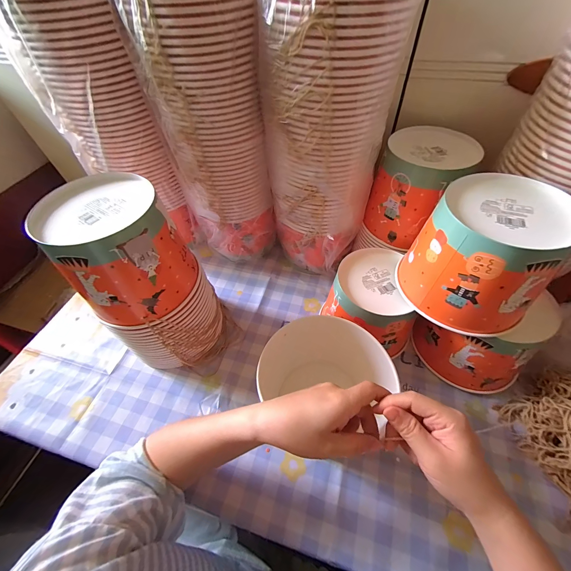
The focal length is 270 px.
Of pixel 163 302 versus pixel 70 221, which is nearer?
pixel 70 221

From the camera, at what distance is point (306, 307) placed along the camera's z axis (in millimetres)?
537

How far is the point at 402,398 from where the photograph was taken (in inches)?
9.59

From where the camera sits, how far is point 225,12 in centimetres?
28.4

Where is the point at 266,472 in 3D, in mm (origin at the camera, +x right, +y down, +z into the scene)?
(-26, 261, 375)

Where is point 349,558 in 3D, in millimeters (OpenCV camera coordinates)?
(78, 329, 323)

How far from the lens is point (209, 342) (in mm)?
478

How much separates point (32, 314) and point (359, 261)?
1030mm

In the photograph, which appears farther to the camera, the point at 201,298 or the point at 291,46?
the point at 201,298

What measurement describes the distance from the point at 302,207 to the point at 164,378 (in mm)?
371

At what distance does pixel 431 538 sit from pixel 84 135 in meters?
0.746

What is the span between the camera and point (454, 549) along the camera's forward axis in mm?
324

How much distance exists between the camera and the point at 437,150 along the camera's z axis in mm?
403

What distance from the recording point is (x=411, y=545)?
328 mm

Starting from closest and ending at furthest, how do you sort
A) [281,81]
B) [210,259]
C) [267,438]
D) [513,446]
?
[267,438], [281,81], [513,446], [210,259]

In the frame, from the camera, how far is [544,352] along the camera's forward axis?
405 millimetres

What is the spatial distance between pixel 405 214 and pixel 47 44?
0.518 m

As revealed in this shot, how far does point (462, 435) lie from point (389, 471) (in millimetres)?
202

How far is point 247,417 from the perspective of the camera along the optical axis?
10.03 inches

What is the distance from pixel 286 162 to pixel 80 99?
293mm

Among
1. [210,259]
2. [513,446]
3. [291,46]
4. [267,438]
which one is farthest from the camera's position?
[210,259]

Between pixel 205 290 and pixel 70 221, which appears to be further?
pixel 205 290

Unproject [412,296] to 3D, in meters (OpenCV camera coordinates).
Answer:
(0.174, 0.015, 0.367)
